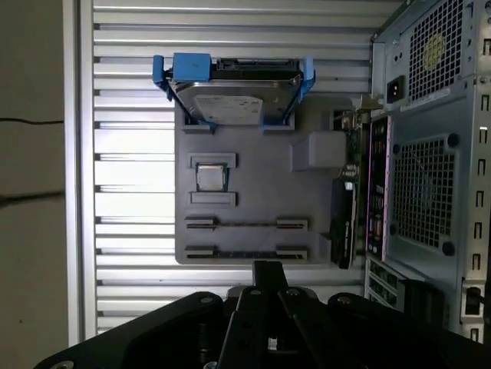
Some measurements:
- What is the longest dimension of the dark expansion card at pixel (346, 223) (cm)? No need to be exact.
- 9 cm.
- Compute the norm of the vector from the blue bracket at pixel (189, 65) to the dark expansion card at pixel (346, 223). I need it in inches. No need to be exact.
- 8 in.
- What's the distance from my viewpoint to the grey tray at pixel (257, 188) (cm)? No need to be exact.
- 37 cm.
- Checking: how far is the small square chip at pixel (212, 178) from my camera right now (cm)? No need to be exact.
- 36 cm.
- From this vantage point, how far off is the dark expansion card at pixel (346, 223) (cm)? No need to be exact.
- 30 cm.
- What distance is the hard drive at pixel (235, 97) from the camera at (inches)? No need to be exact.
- 10 in.
